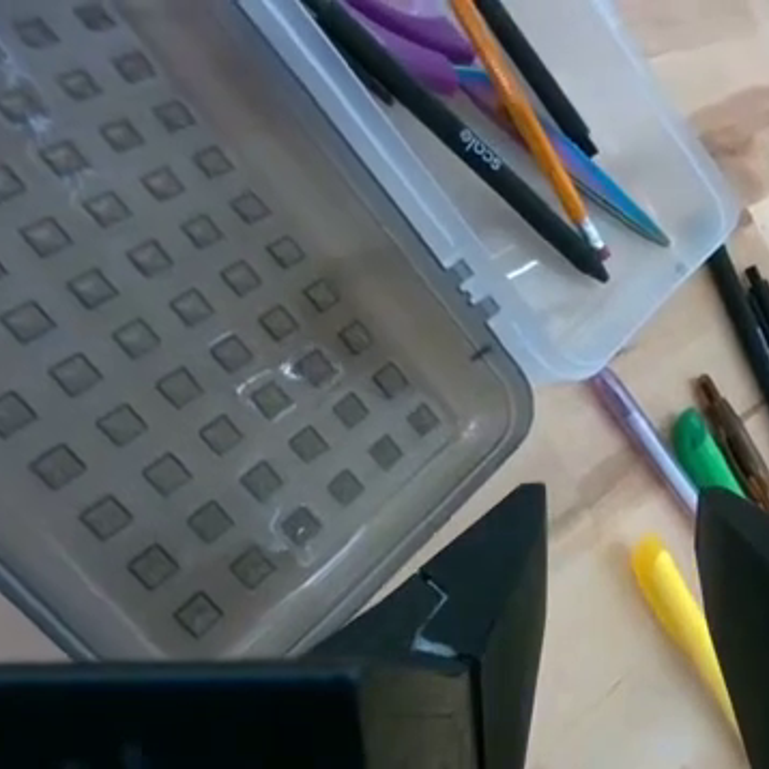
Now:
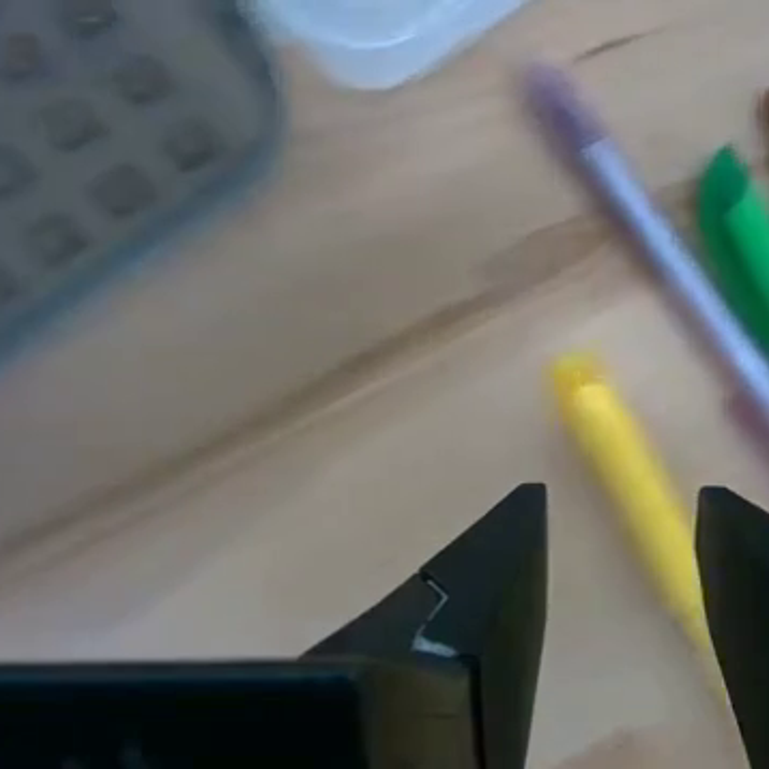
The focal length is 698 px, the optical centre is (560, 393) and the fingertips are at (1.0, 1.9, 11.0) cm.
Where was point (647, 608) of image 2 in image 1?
[686, 686]
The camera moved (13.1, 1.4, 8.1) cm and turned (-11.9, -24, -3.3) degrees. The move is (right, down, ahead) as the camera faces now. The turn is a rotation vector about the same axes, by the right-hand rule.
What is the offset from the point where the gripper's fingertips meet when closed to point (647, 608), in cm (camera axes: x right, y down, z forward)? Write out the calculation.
In image 1: (686, 686)
Lens distortion: small
With the camera's turn undone = (686, 686) rotated by (11.9, 24, 3.3) degrees = (996, 577)
Parallax in x = 996 - 647 = 349 px
Pixels from centre = 996 - 560 = 436 px
Depth = (focal length * move right - pixels from centre * move ahead) / parallax = (698 * 13.1 - 436 * 8.1) / 349 = (9143.8 - 3531.6) / 349 = 5612.2 / 349 = 16.1 cm
Right of the camera = (x - centre x) * depth / focal length = (647 - 560) * 16.1 / 698 = 2.0 cm
Down from the camera = (y - centre y) * depth / focal length = (608 - 393) * 16.1 / 698 = 5.0 cm
From the fingertips = (right, down, depth) - fingertips = (2.0, 5.0, 16.1) - (1.0, 1.9, 11.0) = (1.0, 3.1, 5.1) cm
Would closing now pinch that exact spot? no
